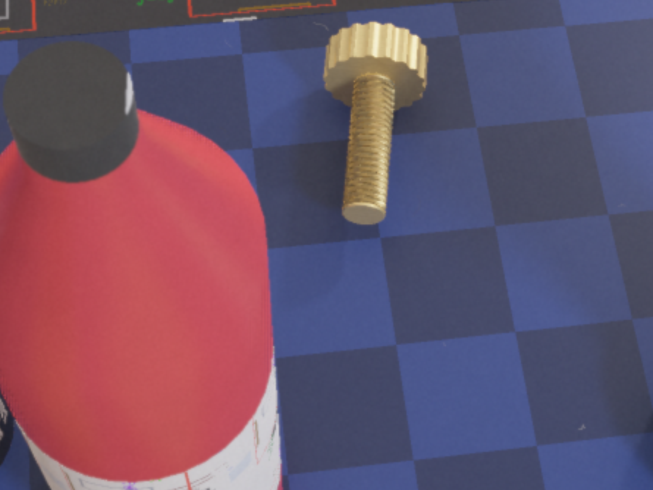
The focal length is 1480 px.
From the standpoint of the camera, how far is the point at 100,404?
0.41 metres

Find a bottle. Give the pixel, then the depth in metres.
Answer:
(126, 323), 0.387 metres

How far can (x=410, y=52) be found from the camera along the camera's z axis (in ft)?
2.23

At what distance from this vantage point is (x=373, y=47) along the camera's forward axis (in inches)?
26.47

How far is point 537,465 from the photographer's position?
633 mm

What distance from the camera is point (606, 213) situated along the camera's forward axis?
689mm

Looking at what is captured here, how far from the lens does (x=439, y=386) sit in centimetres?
64.9

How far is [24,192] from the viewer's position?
1.213 feet

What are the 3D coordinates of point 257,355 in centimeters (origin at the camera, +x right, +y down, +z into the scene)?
(-2.1, 3.3, 44.7)

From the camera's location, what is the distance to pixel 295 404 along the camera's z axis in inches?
25.39

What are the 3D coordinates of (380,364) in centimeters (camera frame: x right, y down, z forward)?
(2.4, 5.3, 65.4)

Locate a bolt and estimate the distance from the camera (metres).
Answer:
(374,91), 0.680 metres
